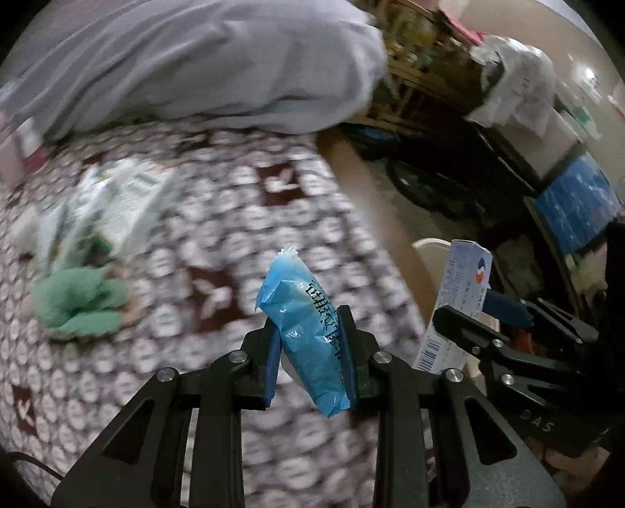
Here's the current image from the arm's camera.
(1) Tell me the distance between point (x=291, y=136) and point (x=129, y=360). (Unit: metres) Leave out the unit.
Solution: 0.305
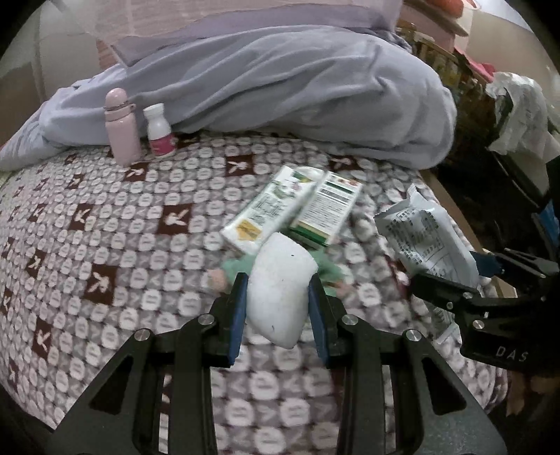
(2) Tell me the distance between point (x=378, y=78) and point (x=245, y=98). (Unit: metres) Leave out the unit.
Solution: 0.213
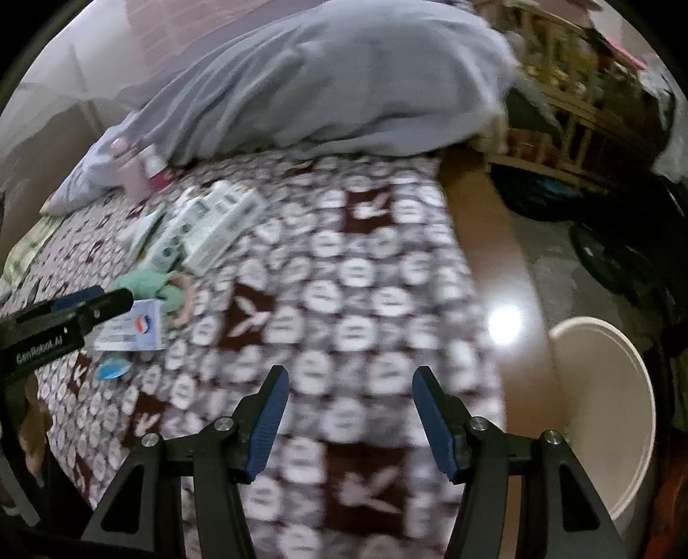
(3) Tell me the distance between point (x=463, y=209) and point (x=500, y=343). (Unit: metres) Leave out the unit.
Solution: 0.139
